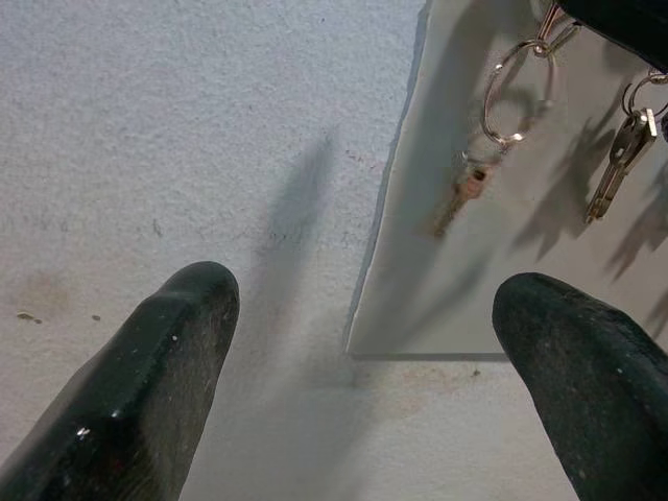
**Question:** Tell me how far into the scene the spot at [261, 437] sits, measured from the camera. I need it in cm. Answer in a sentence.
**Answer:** Looking through the camera, the spot at [261, 437] is about 23.3 cm away.

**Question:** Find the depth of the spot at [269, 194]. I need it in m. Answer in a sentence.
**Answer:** The distance from the camera to the spot at [269, 194] is 0.171 m.

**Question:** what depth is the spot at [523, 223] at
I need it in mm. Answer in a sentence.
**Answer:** Seen from the camera, the spot at [523, 223] lies at a depth of 202 mm.

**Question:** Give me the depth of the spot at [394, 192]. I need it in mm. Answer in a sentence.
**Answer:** Looking through the camera, the spot at [394, 192] is about 181 mm away.

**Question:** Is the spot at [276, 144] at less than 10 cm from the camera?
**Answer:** No.

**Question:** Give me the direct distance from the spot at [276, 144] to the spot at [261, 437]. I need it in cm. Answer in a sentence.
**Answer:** The spot at [276, 144] and the spot at [261, 437] sit about 16.0 cm from each other.

